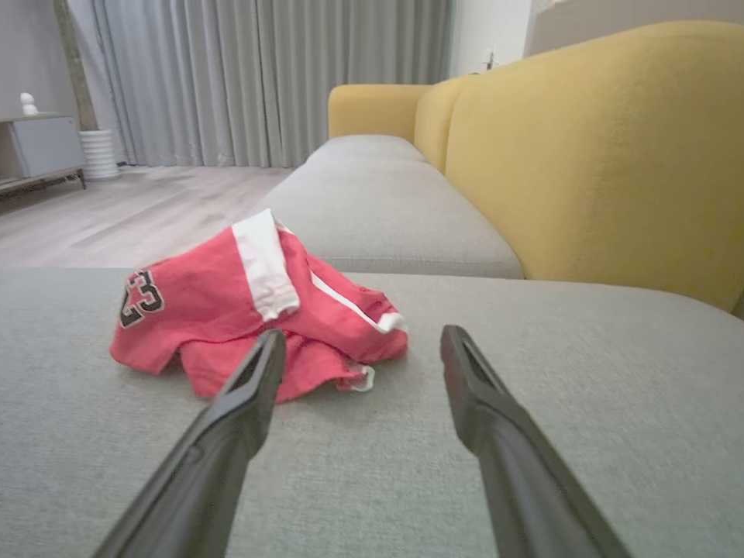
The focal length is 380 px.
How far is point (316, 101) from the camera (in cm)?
333.8
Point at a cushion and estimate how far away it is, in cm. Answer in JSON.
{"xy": [20, 435], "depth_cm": 22.9}
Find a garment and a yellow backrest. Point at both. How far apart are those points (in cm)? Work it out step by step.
Garment: pixel (248, 285), depth: about 26.1 cm
Yellow backrest: pixel (630, 138), depth: about 49.1 cm
Gap in the image plane: about 47.9 cm
Depth gap = 49.1 - 26.1 = 23.0 cm
Straight-line distance = sqrt(gap in the image plane^2 + depth gap^2) = sqrt(47.9^2 + 23.0^2) = 53.1 cm
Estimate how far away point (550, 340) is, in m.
0.332
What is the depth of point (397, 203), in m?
0.823
